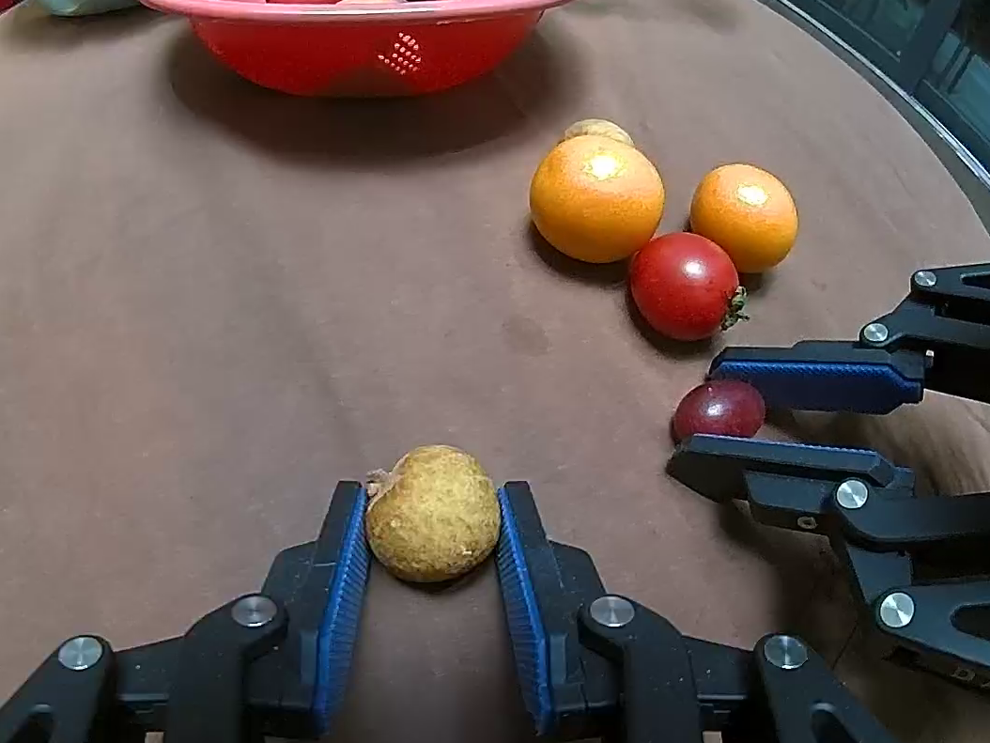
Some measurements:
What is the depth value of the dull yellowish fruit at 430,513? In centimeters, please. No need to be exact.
About 10 cm.
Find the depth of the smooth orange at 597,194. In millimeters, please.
Depth: 148 mm.
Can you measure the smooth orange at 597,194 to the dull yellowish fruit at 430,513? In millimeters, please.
About 96 mm apart.
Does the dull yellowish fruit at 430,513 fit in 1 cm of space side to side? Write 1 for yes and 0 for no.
0
